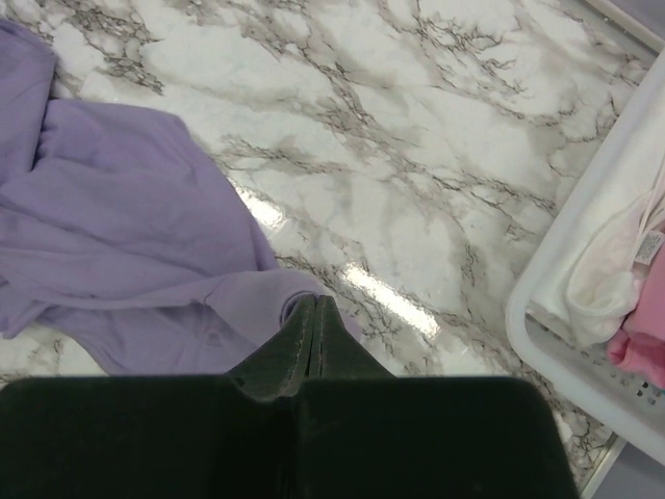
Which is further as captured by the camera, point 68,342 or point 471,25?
point 471,25

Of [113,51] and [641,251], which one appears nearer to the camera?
[641,251]

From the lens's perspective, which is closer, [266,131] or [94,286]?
[94,286]

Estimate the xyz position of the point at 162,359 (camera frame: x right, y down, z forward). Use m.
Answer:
(-0.160, 0.103, 0.383)

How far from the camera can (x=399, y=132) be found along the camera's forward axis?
1.340 feet

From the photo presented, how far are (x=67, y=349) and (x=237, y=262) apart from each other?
18.3 centimetres

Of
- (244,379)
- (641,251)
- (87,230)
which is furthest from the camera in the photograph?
(87,230)

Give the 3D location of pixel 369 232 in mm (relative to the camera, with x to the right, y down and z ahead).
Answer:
(37, -17, 400)

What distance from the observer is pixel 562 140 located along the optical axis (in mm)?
412

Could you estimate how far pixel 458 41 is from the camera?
41.8 cm

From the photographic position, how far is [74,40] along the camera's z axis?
1.336 feet

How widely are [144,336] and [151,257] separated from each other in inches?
2.97

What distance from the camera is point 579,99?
416mm

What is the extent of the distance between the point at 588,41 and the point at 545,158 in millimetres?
137

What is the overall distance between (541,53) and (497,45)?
47 millimetres

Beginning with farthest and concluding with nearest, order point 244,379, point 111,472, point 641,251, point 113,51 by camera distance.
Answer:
point 113,51, point 641,251, point 244,379, point 111,472

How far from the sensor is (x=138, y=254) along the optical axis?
0.373m

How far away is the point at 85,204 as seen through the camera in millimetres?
365

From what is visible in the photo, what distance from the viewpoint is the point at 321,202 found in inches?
15.78

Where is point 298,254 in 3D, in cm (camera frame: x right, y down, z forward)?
(-3.3, 0.5, 39.6)

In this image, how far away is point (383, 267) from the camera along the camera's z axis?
0.397 meters

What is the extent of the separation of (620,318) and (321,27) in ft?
1.260

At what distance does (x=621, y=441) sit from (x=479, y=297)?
20.1 cm
